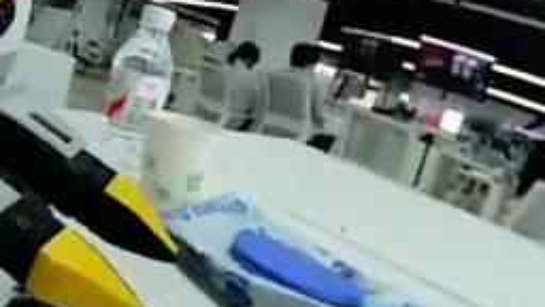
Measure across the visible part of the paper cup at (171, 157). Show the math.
Actual size ≈ 5.9 cm
Edges: (143, 156), (209, 160)
Size in the image = √((209 - 143)² + (160 - 156)²) = 66 px
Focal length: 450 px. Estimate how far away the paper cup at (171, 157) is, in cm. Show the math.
Distance = focal length · actual size / size in the image = 450 · 5.9 / 66 = 40.2 cm
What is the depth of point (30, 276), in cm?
16.3
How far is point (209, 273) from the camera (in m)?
0.30
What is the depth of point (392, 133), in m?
2.94
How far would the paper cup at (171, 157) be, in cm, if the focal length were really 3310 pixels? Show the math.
Distance = focal length · actual size / size in the image = 3310 · 5.9 / 66 = 295.9 cm
